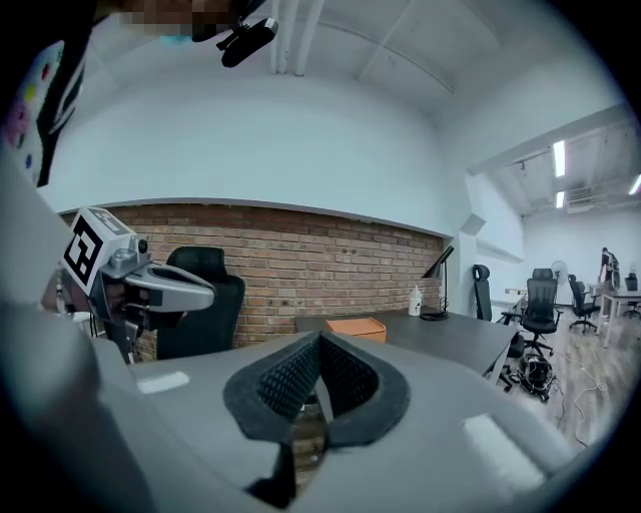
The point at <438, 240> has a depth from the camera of 1.327 m.
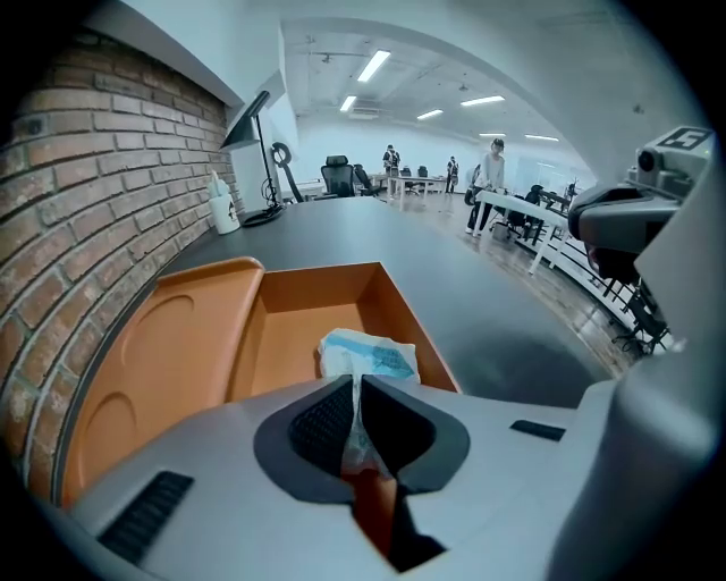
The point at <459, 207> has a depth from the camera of 4.235 m.
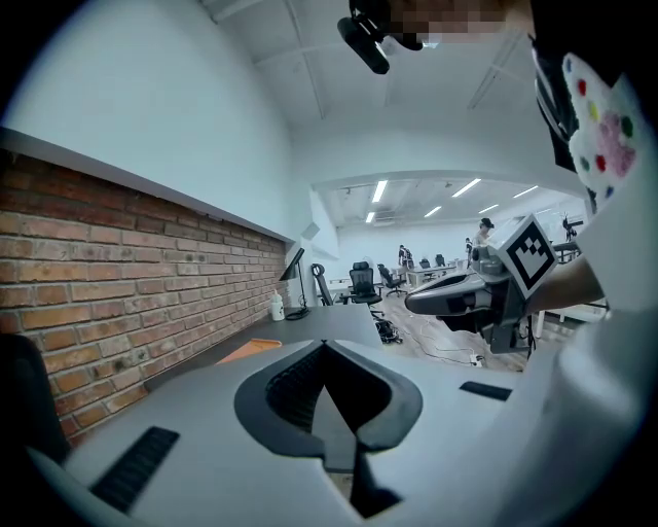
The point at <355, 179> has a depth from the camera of 1.829 m.
